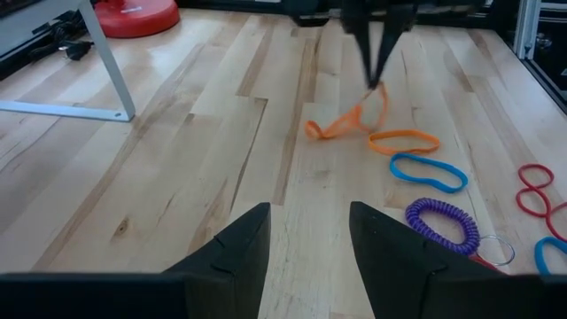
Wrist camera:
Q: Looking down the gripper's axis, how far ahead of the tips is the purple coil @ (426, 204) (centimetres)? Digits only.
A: 12.6
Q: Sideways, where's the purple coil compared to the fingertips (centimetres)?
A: right by 11.2
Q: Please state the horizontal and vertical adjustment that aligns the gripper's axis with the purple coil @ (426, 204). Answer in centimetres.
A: right by 11.2, down by 6.4
